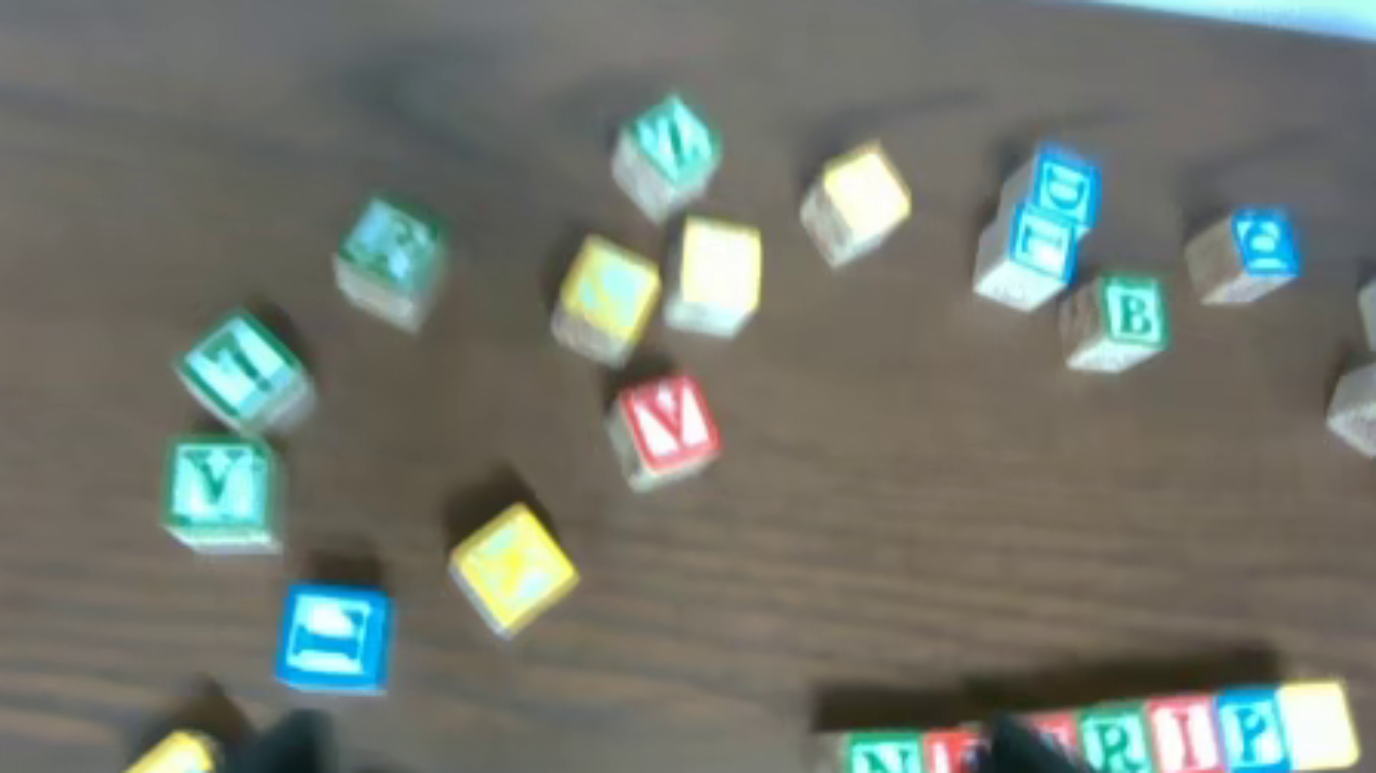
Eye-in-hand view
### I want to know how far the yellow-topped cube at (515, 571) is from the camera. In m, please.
It's roughly 0.331 m from the lens.

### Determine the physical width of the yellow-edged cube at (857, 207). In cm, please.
4.1 cm or so.

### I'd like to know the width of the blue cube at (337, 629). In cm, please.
3.3 cm or so.

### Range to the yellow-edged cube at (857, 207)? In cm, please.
Roughly 40.6 cm from the viewpoint.

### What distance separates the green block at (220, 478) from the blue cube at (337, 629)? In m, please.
Somewhere around 0.061 m.

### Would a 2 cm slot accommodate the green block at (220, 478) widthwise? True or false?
false

